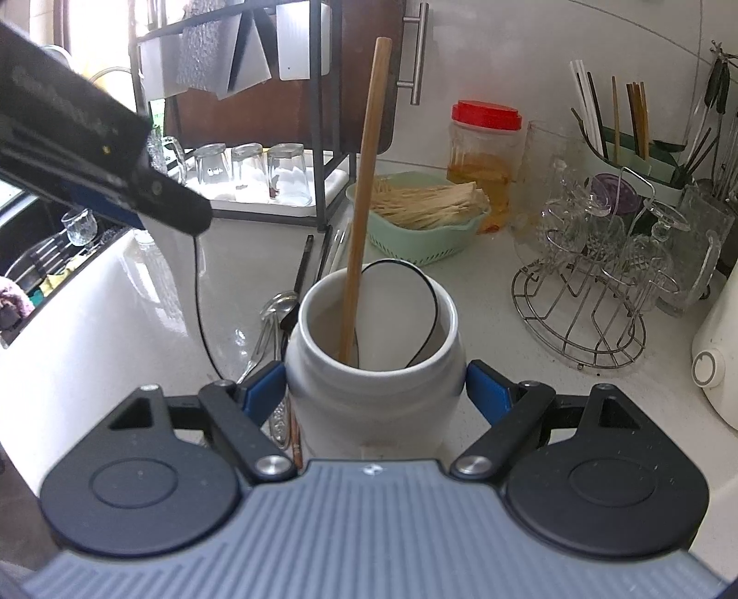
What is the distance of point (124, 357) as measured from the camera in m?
0.261

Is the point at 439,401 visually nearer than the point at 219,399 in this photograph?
No

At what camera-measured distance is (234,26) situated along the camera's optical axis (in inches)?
11.72

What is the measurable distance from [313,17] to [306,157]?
0.730ft

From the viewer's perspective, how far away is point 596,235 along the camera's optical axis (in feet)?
0.968

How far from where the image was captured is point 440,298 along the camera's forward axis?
0.457 feet

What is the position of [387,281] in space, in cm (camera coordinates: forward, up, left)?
(14.7, 0.1, -0.6)

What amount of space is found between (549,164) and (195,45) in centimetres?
49.5

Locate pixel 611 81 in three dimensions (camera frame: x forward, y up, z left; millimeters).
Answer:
(344, 297, -350)

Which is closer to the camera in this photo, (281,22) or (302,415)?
(302,415)

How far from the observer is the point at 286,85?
417 millimetres

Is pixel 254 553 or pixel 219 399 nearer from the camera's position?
pixel 254 553

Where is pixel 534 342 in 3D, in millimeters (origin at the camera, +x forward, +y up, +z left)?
(297, -57, -153)

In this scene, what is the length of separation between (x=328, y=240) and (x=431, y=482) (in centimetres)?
38.2

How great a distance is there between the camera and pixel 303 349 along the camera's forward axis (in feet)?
0.386

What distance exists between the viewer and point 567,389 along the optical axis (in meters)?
0.254

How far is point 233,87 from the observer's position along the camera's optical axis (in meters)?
0.366

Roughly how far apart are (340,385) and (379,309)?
5.0 centimetres

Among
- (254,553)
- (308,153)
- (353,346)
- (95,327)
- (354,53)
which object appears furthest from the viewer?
(308,153)

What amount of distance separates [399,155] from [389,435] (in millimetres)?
486

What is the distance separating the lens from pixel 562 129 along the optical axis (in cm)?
41.2

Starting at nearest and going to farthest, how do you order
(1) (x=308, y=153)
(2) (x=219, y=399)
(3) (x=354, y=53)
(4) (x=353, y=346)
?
(2) (x=219, y=399) < (4) (x=353, y=346) < (3) (x=354, y=53) < (1) (x=308, y=153)

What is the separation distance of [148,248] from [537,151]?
0.557 metres
